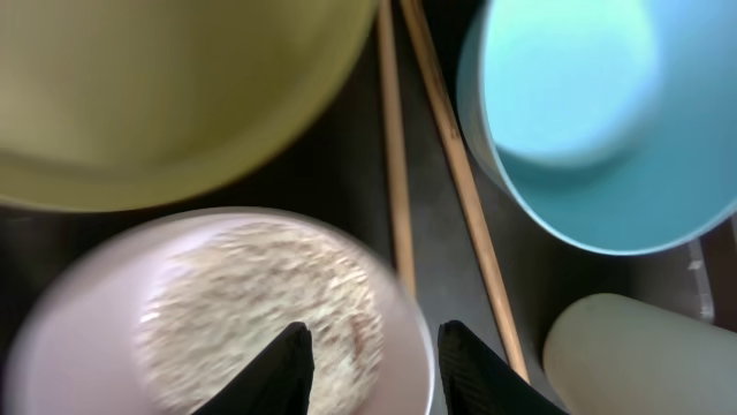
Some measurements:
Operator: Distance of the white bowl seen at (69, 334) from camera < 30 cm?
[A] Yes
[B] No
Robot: A
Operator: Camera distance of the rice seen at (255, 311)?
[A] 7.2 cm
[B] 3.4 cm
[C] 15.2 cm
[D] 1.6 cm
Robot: C
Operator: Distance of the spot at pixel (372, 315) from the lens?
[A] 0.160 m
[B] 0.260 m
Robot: A
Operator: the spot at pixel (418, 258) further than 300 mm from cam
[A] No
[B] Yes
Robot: A
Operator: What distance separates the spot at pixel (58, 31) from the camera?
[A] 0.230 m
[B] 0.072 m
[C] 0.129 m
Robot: C
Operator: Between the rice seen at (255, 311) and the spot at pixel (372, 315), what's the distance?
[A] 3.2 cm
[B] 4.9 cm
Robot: B
